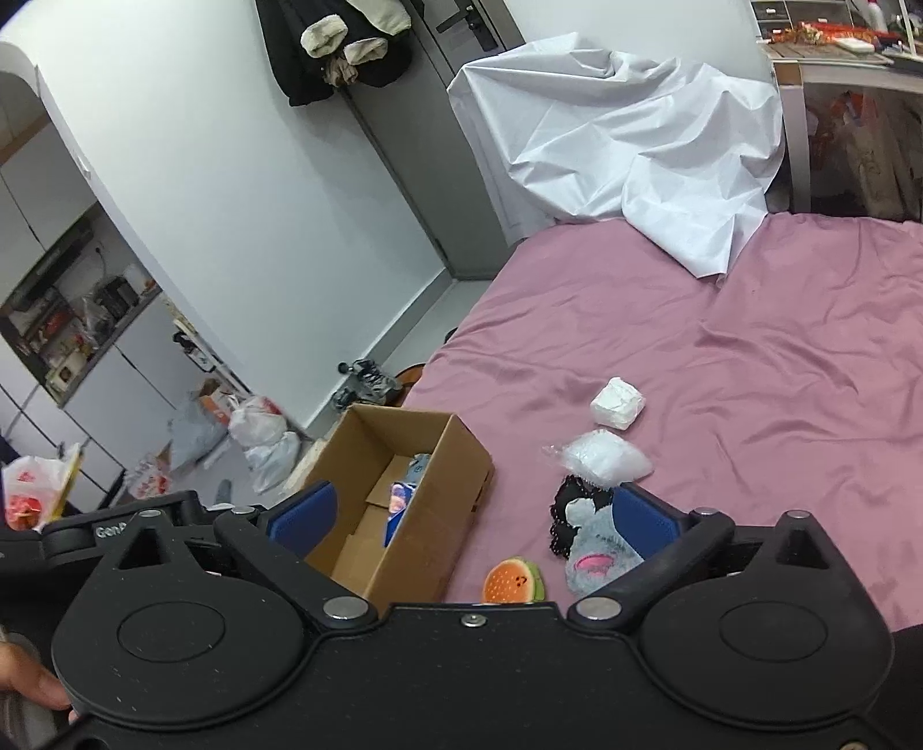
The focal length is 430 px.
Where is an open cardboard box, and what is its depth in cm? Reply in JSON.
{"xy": [456, 497], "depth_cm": 37.5}
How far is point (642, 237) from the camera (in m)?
0.585
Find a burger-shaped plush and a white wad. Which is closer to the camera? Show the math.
Burger-shaped plush: pixel (513, 580), depth ~ 31.7 cm
White wad: pixel (616, 404), depth ~ 38.1 cm
Comparison: 31.7 < 38.1
Closer: burger-shaped plush
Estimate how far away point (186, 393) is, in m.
1.954
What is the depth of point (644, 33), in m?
0.684
